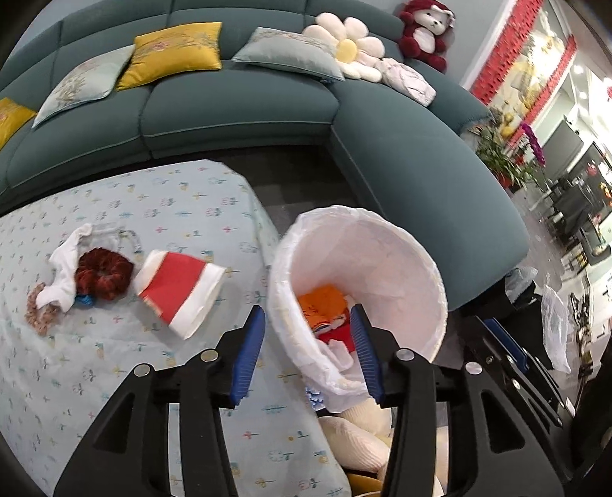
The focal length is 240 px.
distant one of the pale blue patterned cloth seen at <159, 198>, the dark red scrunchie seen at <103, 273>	the pale blue patterned cloth
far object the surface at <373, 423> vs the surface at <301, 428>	the surface at <373, 423>
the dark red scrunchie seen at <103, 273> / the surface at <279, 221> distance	71.0 cm
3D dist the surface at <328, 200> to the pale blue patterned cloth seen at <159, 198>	79.2 cm
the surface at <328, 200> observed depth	101.7 cm
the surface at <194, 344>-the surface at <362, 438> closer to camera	the surface at <194, 344>
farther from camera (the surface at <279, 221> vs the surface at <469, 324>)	the surface at <279, 221>
